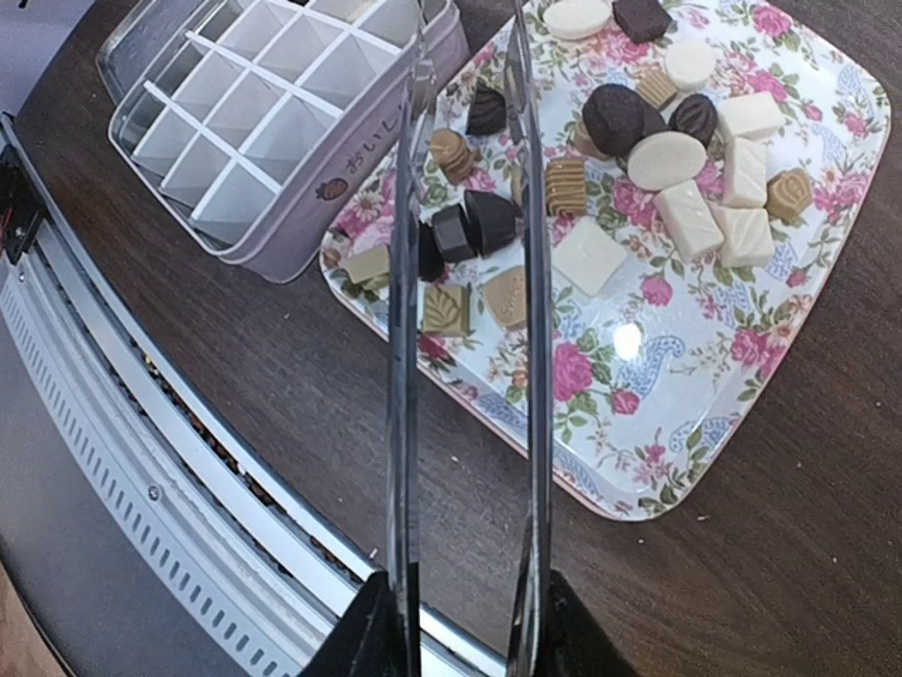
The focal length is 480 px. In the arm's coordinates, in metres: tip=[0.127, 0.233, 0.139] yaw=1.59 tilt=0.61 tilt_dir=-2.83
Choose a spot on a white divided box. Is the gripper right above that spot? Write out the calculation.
White divided box: pixel (264, 76)
Where the gripper would land: (520, 491)
Error right in the image ≈ -0.123 m
Error up in the image ≈ 0.216 m
Image right, in the arm's axes = (cos(yaw), sin(yaw)) = (cos(1.59), sin(1.59)) = (-0.019, 1.000)
Image up, in the arm's axes = (-sin(yaw), cos(yaw)) = (-1.000, -0.019)
Move = error right × image right + error up × image up = -0.123 × (-0.019, 1.000) + 0.216 × (-1.000, -0.019) = (-0.214, -0.127) m
New position = tip + move = (0.127, 0.233) + (-0.214, -0.127) = (-0.087, 0.106) m
Distance to move = √((-0.214)² + (-0.127)²) = 0.249 m
Lined up (within 0.02 m)? 0.249 ≥ 0.02, so no
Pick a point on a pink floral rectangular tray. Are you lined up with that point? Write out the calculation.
Pink floral rectangular tray: pixel (668, 358)
Where the gripper would land: (520, 491)
Error right in the image ≈ 0.072 m
Error up in the image ≈ 0.059 m
Image right, in the arm's axes = (cos(yaw), sin(yaw)) = (cos(1.59), sin(1.59)) = (-0.019, 1.000)
Image up, in the arm's axes = (-sin(yaw), cos(yaw)) = (-1.000, -0.019)
Move = error right × image right + error up × image up = 0.072 × (-0.019, 1.000) + 0.059 × (-1.000, -0.019) = (-0.060, 0.071) m
New position = tip + move = (0.127, 0.233) + (-0.060, 0.071) = (0.067, 0.304) m
Distance to move = √((-0.060)² + 0.071²) = 0.093 m
Lined up (within 0.02 m)? 0.093 ≥ 0.02, so no
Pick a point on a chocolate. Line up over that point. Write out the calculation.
Chocolate: pixel (694, 119)
Where the gripper would land: (520, 491)
Error right in the image ≈ 0.098 m
Error up in the image ≈ 0.174 m
Image right, in the arm's axes = (cos(yaw), sin(yaw)) = (cos(1.59), sin(1.59)) = (-0.019, 1.000)
Image up, in the arm's axes = (-sin(yaw), cos(yaw)) = (-1.000, -0.019)
Move = error right × image right + error up × image up = 0.098 × (-0.019, 1.000) + 0.174 × (-1.000, -0.019) = (-0.176, 0.095) m
New position = tip + move = (0.127, 0.233) + (-0.176, 0.095) = (-0.049, 0.328) m
Distance to move = √((-0.176)² + 0.095²) = 0.200 m
Already lined up (within 0.02 m)? 0.200 ≥ 0.02, so no
